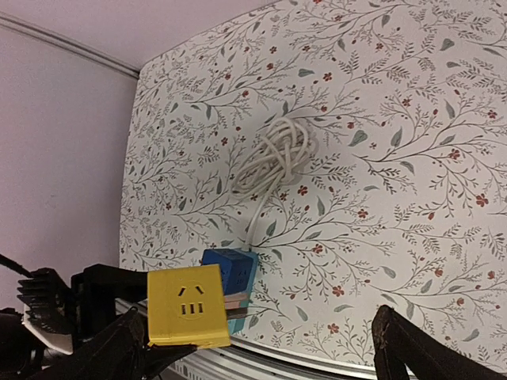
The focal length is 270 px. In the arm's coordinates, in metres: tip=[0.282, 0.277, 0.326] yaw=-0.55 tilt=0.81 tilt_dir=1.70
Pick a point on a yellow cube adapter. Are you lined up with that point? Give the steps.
Yellow cube adapter: at (187, 314)
Spot straight below the gripper: (379, 253)
Gap right in the image ≈ -0.092 m
Gap up in the image ≈ -0.022 m
Image right, in the arm's axes = (cos(yaw), sin(yaw)) = (cos(-0.55), sin(-0.55)) = (0.853, -0.523)
Image up, in the arm's axes = (-sin(yaw), cos(yaw)) = (0.523, 0.853)
Move = gap right × image right + gap up × image up = -0.092 × (0.853, -0.523) + (-0.022) × (0.523, 0.853) = (-0.090, 0.029) m
Target = tip + move = (0.282, 0.277) + (-0.090, 0.029) = (0.192, 0.306) m
Distance to move = √((-0.090)² + 0.029²) = 0.095 m
Lined up (within 0.02 m)? 0.095 ≥ 0.02, so no
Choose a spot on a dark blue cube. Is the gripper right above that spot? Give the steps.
Dark blue cube: at (234, 264)
Spot straight below the gripper: (379, 253)
Gap right in the image ≈ -0.195 m
Gap up in the image ≈ -0.009 m
Image right, in the arm's axes = (cos(yaw), sin(yaw)) = (cos(-0.55), sin(-0.55)) = (0.853, -0.523)
Image up, in the arm's axes = (-sin(yaw), cos(yaw)) = (0.523, 0.853)
Move = gap right × image right + gap up × image up = -0.195 × (0.853, -0.523) + (-0.009) × (0.523, 0.853) = (-0.171, 0.094) m
Target = tip + move = (0.282, 0.277) + (-0.171, 0.094) = (0.111, 0.371) m
Distance to move = √((-0.171)² + 0.094²) = 0.195 m
Lined up (within 0.02 m)? 0.195 ≥ 0.02, so no
